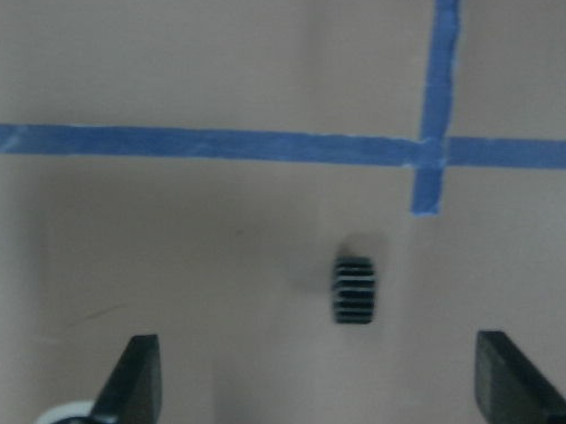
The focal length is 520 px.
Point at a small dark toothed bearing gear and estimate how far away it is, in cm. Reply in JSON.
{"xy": [354, 273], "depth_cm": 17.3}
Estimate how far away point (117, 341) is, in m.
0.187
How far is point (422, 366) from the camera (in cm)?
19.1
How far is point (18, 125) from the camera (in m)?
0.172
